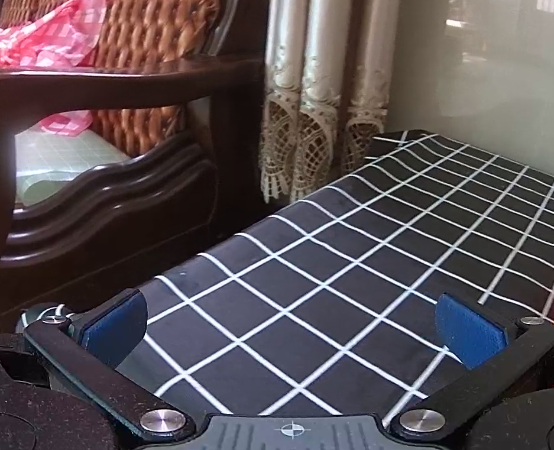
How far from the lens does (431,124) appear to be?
0.627m

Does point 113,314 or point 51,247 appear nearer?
point 113,314

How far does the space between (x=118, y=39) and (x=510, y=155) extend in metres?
0.758

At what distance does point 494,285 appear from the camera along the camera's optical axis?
298 mm

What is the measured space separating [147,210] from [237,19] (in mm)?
330

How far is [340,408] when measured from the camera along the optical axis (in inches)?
8.17

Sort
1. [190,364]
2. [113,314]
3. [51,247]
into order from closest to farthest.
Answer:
[113,314]
[190,364]
[51,247]

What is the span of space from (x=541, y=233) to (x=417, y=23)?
382mm

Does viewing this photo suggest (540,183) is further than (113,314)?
Yes

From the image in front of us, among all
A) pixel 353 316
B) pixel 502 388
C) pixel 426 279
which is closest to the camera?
pixel 502 388

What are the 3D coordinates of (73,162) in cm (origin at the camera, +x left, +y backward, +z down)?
(32.3, -64.4, -9.4)

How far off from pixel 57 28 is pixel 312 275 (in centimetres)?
93.0

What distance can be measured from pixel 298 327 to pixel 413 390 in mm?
78

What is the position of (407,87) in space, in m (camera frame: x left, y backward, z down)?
(-0.199, -0.633, -0.209)

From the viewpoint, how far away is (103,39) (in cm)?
85.1

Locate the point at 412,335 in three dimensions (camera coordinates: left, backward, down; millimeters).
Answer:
(-81, -254, 68)

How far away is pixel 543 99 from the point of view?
49.8 cm

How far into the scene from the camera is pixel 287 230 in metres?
0.351

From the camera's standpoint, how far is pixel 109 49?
0.833m

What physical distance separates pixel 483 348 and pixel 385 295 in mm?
185

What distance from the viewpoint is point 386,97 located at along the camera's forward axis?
0.606 m

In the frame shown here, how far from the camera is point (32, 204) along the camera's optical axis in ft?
1.781

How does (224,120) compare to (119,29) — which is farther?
(119,29)
